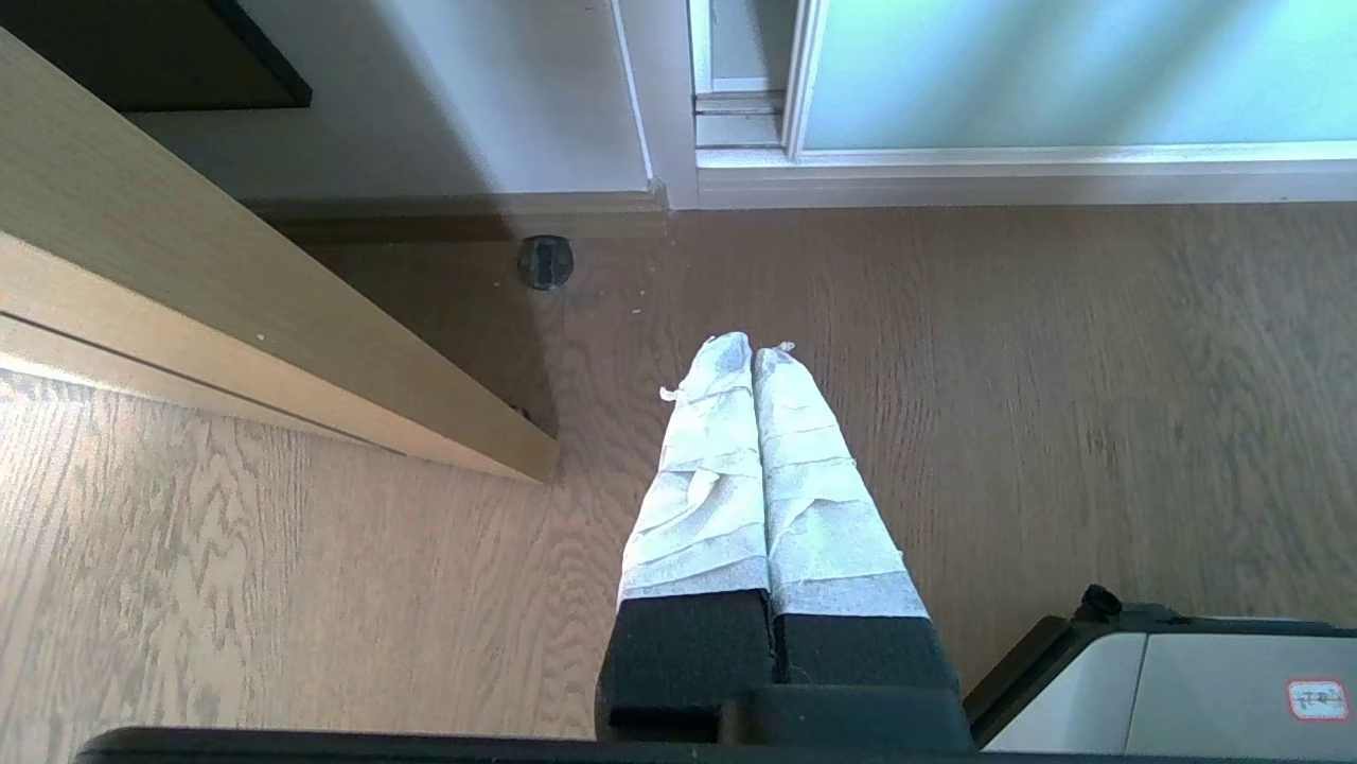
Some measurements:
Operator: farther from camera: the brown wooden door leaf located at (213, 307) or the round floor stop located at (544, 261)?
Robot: The round floor stop.
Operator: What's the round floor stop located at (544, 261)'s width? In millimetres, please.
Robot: 64mm.
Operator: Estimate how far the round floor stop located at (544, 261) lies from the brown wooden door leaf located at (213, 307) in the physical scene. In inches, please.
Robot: 21.3in.
